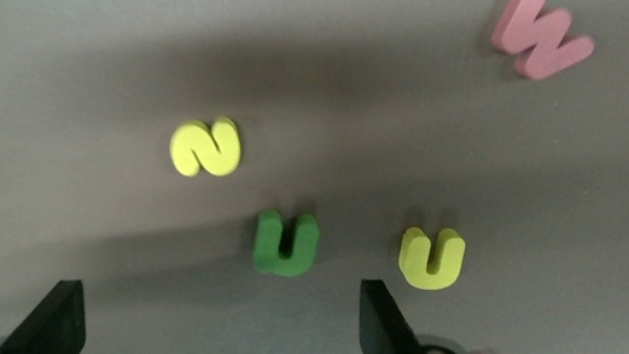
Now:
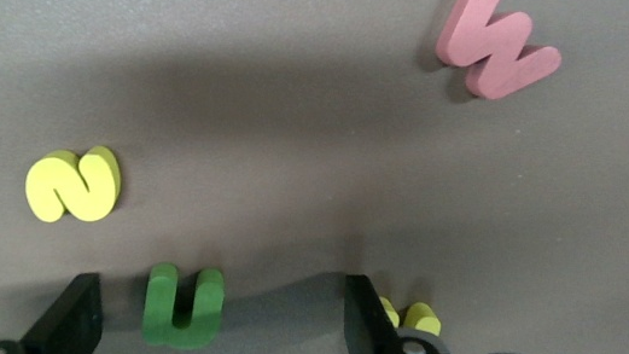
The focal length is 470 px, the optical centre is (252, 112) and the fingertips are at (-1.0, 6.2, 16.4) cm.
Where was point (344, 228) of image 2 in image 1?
[413, 180]
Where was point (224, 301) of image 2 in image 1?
[319, 238]
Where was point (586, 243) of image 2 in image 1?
[608, 195]
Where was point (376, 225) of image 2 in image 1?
[438, 178]
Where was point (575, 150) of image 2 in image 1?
[602, 120]
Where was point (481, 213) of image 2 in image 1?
[522, 170]
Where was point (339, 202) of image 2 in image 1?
[410, 160]
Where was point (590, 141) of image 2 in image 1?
[615, 113]
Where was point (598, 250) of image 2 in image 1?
[617, 201]
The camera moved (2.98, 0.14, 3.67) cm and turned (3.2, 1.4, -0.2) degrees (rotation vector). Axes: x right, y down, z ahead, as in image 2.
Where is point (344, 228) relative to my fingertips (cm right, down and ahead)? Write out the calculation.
Same point in image 1: (413, 180)
Lens distortion: small
Corrected for the turn = (413, 180) rotated by (-3.2, -1.4, 0.2) degrees = (401, 207)
Shift in x = 401 - 344 = 57 px
Pixels from centre = 401 - 252 = 149 px
Depth = (focal length * move right - pixels from centre * move ahead) / shift = (470 * 2.98 - 149 * 3.67) / 57 = (1400.6 - 546.83) / 57 = 853.77 / 57 = 15.0 cm
Right of the camera = (x - centre x) * depth / focal length = (344 - 252) * 15.0 / 470 = 2.9 cm
Down from the camera = (y - centre y) * depth / focal length = (228 - 112) * 15.0 / 470 = 3.7 cm
From the fingertips = (right, down, depth) - fingertips = (2.9, 3.7, 15.0) - (-1.0, 6.2, 16.4) = (3.9, -2.5, -1.4) cm
Would closing now pinch that exact spot? no
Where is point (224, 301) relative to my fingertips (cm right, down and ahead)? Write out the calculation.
Same point in image 1: (319, 238)
Lens distortion: small
Corrected for the turn = (319, 238) rotated by (-3.2, -1.4, 0.2) degrees = (308, 266)
Shift in x = 308 - 224 = 84 px
Pixels from centre = 308 - 252 = 56 px
Depth = (focal length * move right - pixels from centre * move ahead) / shift = (470 * 2.98 - 56 * 3.67) / 84 = (1400.6 - 205.52) / 84 = 1195.08 / 84 = 14.2 cm
Right of the camera = (x - centre x) * depth / focal length = (224 - 252) * 14.2 / 470 = -0.8 cm
Down from the camera = (y - centre y) * depth / focal length = (301 - 112) * 14.2 / 470 = 5.7 cm
From the fingertips = (right, down, depth) - fingertips = (-0.8, 5.7, 14.2) - (-1.0, 6.2, 16.4) = (0.2, -0.5, -2.2) cm
Would closing now pinch that exact spot? yes
